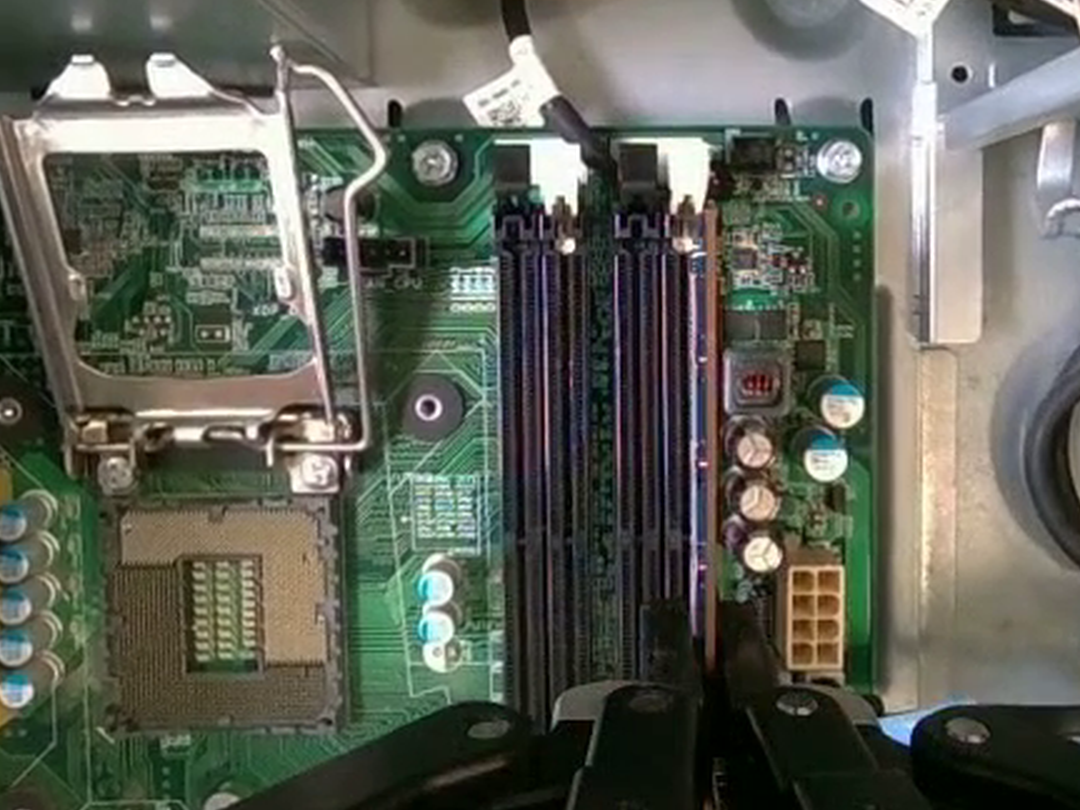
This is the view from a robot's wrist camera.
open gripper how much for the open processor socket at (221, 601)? Approximately 4.0 centimetres.
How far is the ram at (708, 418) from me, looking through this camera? It's about 17.0 centimetres away.
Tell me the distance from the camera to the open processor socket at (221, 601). Close to 17.7 centimetres.
